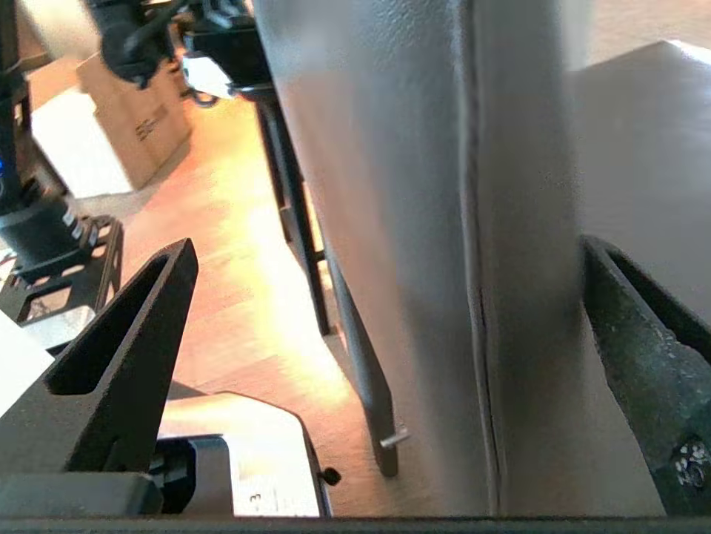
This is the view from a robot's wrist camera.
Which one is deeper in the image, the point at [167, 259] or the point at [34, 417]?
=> point at [167, 259]
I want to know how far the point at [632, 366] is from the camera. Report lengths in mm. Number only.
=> 91
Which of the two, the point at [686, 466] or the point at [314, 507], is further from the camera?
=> point at [314, 507]
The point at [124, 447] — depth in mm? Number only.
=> 78
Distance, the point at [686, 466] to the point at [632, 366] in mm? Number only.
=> 20
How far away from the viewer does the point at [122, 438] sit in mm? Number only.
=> 77
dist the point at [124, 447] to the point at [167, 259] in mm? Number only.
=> 45
